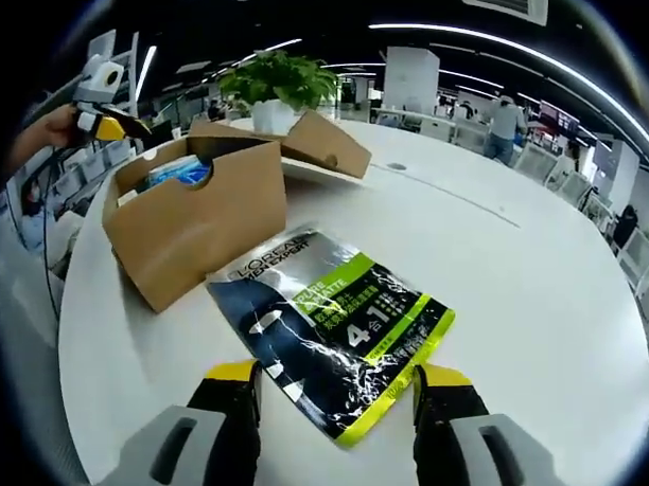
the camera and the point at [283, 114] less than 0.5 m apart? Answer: no
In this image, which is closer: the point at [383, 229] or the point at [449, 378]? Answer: The point at [449, 378], I think.
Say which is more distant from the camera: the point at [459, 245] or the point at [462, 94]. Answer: Probably the point at [462, 94].
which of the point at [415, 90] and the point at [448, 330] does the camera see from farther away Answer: Probably the point at [415, 90].
